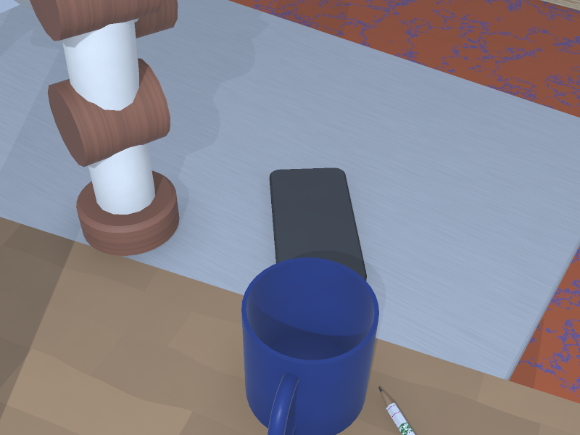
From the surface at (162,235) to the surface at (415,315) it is 22 centimeters.
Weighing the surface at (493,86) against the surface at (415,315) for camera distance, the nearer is the surface at (415,315).
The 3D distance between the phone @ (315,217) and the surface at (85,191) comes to 20 centimeters.
